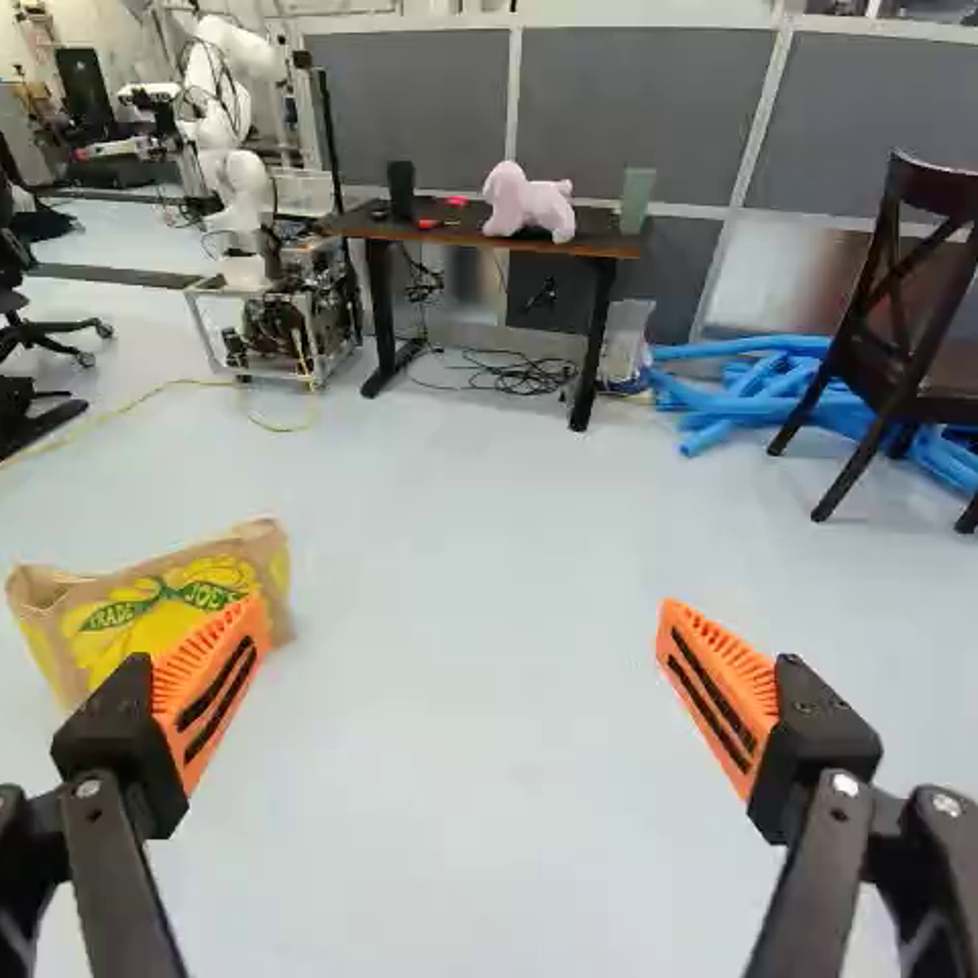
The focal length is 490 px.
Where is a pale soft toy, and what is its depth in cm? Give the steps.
Pixel: (522, 202)
Endpoints: (484, 196), (571, 206)
Size in pixels = √((571 − 484)² + (206 − 196)²) = 88 px
True size ≈ 26.0 cm
Depth = focal length × true size / size in pixels = 490 × 26.0 / 88 = 144.8 cm
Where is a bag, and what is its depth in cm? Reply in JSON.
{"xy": [84, 622], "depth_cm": 88.6}
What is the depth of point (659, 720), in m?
0.99
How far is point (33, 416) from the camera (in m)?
1.88
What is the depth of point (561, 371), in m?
2.19
